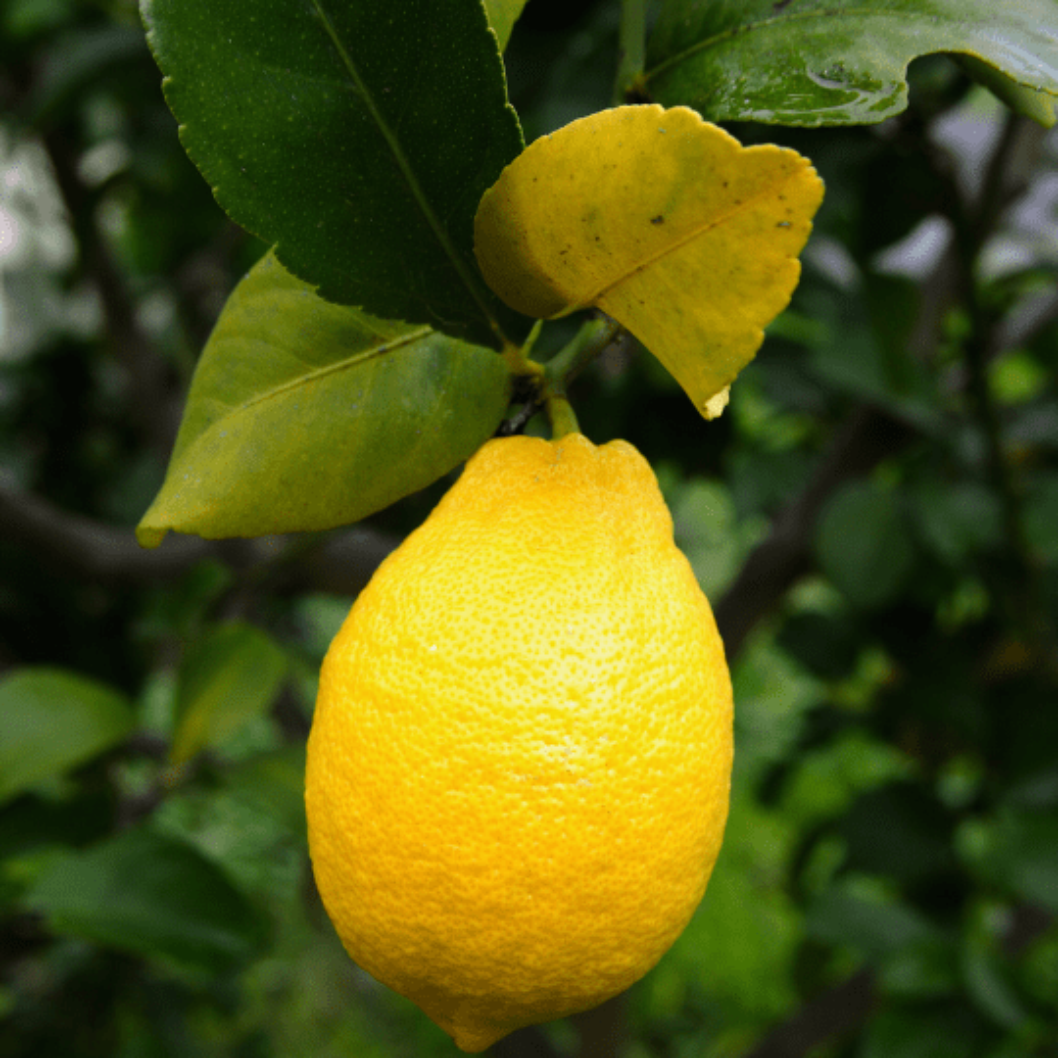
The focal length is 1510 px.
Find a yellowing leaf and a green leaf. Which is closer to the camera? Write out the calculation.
Yellowing leaf: pixel (651, 236), depth ≈ 19.7 cm
Green leaf: pixel (318, 414), depth ≈ 23.4 cm
Compare the depths: 19.7 < 23.4
Closer: yellowing leaf
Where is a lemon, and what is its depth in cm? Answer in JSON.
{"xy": [524, 745], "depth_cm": 21.7}
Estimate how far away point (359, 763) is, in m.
0.226
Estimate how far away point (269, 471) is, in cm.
23.0
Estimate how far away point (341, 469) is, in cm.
23.3
